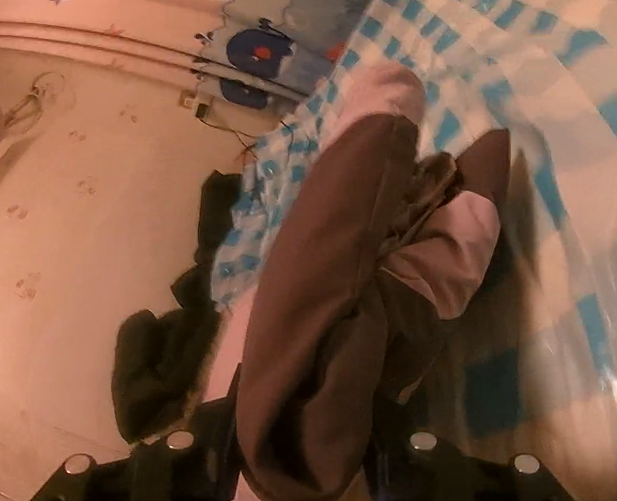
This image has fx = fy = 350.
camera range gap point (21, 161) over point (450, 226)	103.1 cm
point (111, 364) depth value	99.5 cm
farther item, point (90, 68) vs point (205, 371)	point (90, 68)
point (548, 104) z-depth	22.0 cm
